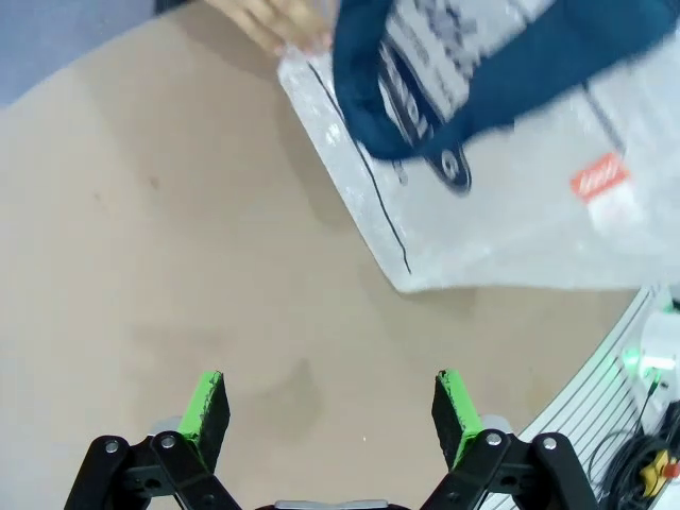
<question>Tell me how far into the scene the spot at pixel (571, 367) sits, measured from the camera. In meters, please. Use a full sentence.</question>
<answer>The depth of the spot at pixel (571, 367) is 0.415 meters.</answer>
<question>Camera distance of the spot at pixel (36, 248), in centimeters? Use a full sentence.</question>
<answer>The camera sees the spot at pixel (36, 248) at a depth of 28.9 centimeters.</answer>
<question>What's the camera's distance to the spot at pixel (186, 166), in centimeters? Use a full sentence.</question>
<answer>From the lens, the spot at pixel (186, 166) is about 33.9 centimeters away.</answer>
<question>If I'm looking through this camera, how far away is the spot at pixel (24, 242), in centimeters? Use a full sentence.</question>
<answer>The spot at pixel (24, 242) is at a depth of 28.6 centimeters.</answer>
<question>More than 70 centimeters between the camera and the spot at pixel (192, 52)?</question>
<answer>No</answer>
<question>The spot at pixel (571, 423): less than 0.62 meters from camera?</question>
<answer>Yes</answer>
